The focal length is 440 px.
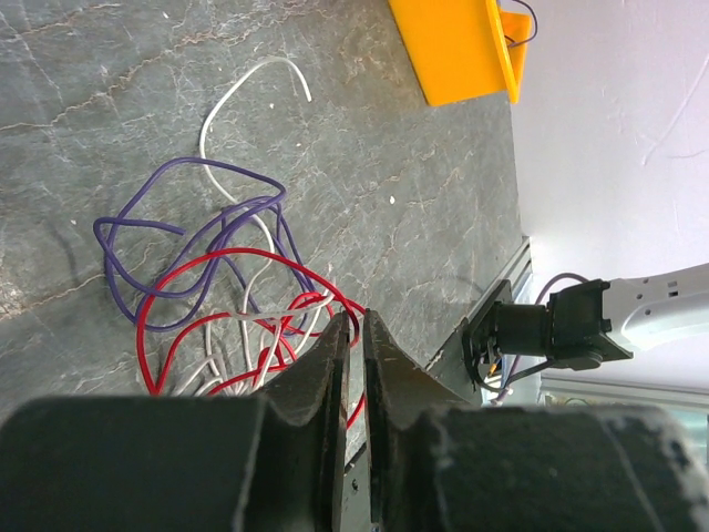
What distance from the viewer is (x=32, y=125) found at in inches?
5.19

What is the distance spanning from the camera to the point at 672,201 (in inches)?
26.42

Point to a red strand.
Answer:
(357,412)

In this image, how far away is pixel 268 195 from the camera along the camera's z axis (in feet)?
0.716

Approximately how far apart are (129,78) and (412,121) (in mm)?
255

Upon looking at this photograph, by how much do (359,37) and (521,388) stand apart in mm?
589

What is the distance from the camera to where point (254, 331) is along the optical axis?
0.685ft

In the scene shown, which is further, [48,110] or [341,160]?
[341,160]

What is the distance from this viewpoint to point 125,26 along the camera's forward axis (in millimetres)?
158

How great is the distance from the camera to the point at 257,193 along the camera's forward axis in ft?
0.699

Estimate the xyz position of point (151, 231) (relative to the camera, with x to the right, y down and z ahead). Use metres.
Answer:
(-0.080, -0.014, 0.164)

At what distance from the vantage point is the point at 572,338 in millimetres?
455

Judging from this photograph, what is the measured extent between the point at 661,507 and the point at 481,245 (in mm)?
529

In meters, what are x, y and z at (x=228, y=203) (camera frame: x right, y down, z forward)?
(-0.060, -0.029, 0.198)

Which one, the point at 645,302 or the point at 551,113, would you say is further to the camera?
the point at 551,113

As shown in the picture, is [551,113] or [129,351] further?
[551,113]

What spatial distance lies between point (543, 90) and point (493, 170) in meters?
0.203

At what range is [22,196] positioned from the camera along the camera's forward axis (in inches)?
5.09
